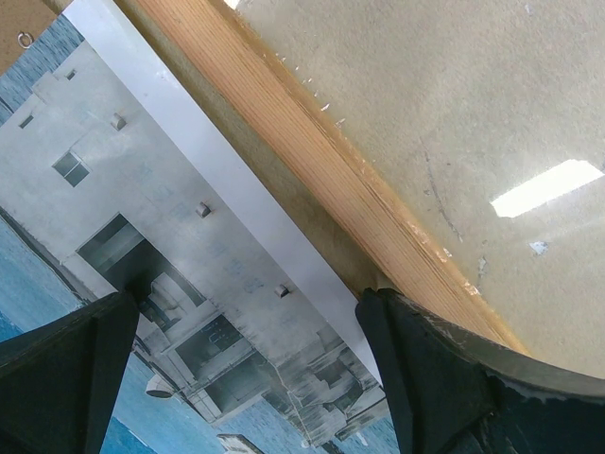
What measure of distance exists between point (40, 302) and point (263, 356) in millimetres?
86

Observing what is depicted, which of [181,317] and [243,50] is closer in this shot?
[243,50]

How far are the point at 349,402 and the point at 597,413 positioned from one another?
12.7 cm

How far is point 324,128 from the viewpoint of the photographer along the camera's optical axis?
136 mm

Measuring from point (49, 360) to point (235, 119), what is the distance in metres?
0.087

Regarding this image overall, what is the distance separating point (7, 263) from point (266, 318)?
96 millimetres

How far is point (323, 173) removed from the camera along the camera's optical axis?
13.5 cm

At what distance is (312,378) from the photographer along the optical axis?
16.2 centimetres

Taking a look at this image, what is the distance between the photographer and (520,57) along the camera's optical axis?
0.136 metres

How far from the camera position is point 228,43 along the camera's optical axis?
12.2 centimetres

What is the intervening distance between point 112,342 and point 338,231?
8.3 centimetres

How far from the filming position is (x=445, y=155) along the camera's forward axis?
14.3cm

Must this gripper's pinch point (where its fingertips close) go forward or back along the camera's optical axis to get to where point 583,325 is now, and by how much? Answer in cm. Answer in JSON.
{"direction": "forward", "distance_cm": 2.0}

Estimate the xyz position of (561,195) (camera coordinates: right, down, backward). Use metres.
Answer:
(0.092, -0.011, -0.150)

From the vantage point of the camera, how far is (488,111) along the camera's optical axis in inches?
5.50

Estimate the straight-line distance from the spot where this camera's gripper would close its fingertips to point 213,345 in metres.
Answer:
0.027

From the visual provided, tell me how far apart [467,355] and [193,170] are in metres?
0.097

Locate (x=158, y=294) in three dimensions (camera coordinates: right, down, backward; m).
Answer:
(-0.053, 0.025, -0.146)

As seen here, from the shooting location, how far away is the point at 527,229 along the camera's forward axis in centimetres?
15.3

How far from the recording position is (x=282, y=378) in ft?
0.528

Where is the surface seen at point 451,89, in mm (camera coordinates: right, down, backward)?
(48, -45, -137)

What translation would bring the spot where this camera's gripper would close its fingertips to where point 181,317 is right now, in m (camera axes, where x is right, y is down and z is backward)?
(-0.027, 0.008, -0.003)

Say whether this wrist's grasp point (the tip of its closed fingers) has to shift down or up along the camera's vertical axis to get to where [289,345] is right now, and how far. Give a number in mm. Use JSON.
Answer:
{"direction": "down", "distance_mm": 19}

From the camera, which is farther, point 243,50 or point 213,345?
point 213,345
